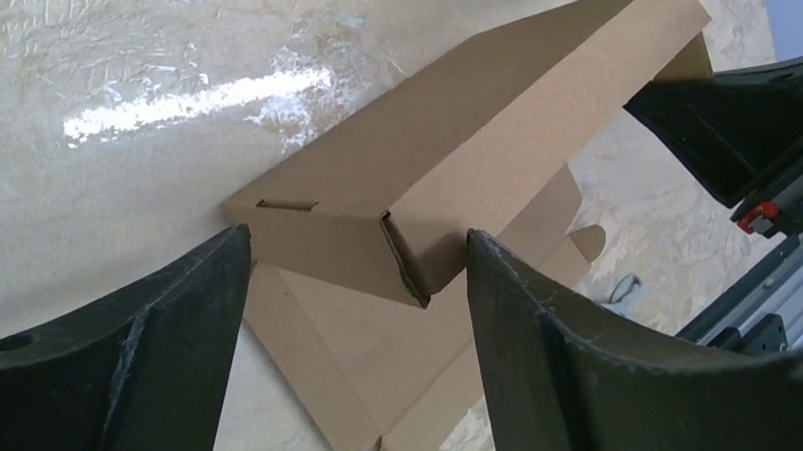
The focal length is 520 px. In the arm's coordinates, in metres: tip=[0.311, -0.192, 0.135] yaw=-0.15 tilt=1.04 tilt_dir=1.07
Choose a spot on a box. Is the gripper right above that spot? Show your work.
Box: at (359, 222)
Where the gripper would land: (356, 238)
Offset right in the image ≈ 0.000 m
Offset up in the image ≈ 0.004 m
Image right, in the arm's axes = (cos(yaw), sin(yaw)) = (cos(-0.15), sin(-0.15)) = (0.989, -0.149)
Image up, in the arm's axes = (-sin(yaw), cos(yaw)) = (0.149, 0.989)
Move = offset right × image right + offset up × image up = 0.000 × (0.989, -0.149) + 0.004 × (0.149, 0.989) = (0.001, 0.004) m
Target = tip + move = (0.311, -0.192) + (0.001, 0.004) = (0.312, -0.188) m
Distance to move = √(0.001² + 0.004²) = 0.004 m
Lined up (within 0.02 m)? 0.004 < 0.02, so yes
